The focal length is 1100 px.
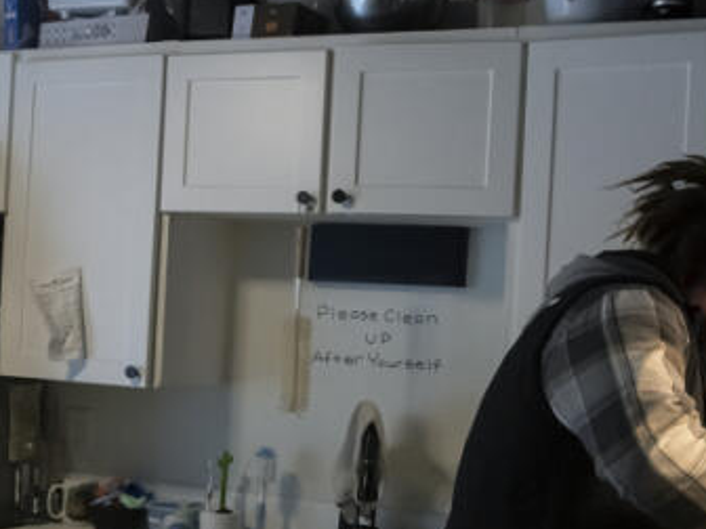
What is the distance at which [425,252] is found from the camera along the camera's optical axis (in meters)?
2.76

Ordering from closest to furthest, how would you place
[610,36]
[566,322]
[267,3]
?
[566,322]
[610,36]
[267,3]

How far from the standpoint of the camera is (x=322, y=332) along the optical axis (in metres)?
2.92

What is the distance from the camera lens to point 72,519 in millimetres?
3087

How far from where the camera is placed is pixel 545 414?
152cm

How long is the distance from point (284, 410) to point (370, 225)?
1.80 feet

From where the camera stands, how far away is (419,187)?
98.0 inches

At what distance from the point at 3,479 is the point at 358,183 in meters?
1.32

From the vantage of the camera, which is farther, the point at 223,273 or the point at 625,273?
the point at 223,273

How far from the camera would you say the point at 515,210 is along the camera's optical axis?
7.89 ft

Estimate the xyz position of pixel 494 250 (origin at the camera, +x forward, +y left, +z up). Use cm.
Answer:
(273, -35, 3)

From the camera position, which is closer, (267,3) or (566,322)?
(566,322)

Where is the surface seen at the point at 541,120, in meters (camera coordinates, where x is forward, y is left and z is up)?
(2.39, -0.41, 0.31)

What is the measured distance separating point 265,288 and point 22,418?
0.77m

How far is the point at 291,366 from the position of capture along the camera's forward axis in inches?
115

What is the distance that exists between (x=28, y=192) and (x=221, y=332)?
0.62 m

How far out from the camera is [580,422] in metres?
1.44

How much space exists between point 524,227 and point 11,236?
1368 millimetres

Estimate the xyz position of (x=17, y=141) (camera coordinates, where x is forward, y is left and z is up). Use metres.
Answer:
(2.92, 0.87, 0.32)

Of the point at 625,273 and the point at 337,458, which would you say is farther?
the point at 337,458

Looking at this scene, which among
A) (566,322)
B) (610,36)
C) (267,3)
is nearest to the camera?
(566,322)

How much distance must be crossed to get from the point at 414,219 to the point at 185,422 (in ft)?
3.07

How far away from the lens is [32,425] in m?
3.08
